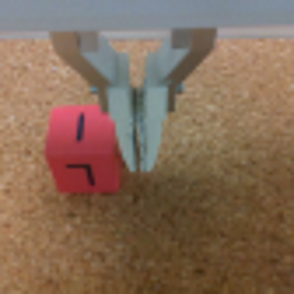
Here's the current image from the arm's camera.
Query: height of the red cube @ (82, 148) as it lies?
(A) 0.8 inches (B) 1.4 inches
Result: B
